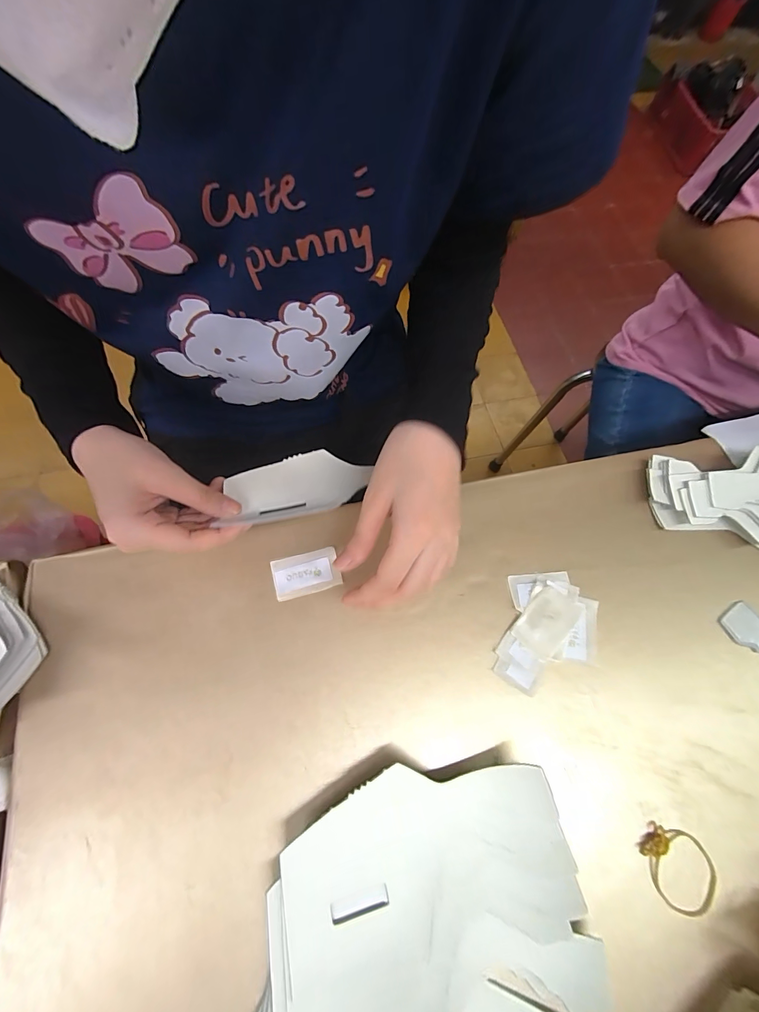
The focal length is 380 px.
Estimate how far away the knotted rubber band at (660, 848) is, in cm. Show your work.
Edge pixels: (653, 821), (695, 918)
Actual size ≈ 7.0 cm
Apparent size = √((695 - 653)² + (918 - 821)²) = 106 px
Depth = focal length · actual size / apparent size = 380 · 7.0 / 106 = 25.1 cm
